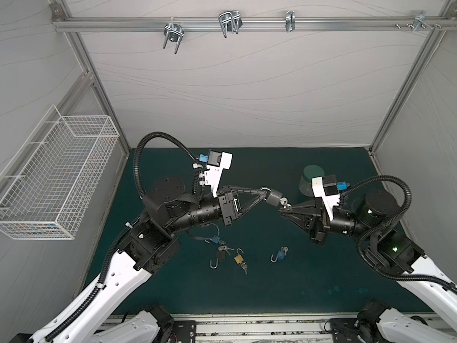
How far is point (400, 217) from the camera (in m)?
0.473
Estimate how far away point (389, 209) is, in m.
0.482
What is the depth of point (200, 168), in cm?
51.9
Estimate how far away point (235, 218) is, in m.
0.522
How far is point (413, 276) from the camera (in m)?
0.474
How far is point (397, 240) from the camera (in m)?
0.520
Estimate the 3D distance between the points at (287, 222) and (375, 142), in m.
0.875
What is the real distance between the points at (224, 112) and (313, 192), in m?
0.698
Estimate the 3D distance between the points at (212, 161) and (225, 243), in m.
0.508
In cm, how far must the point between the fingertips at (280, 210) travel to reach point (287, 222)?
2.9
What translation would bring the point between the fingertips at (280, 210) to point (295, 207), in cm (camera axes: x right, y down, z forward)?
3.0, -1.0, -1.4
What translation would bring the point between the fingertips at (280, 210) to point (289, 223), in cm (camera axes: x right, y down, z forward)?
2.0, 2.9, -0.4
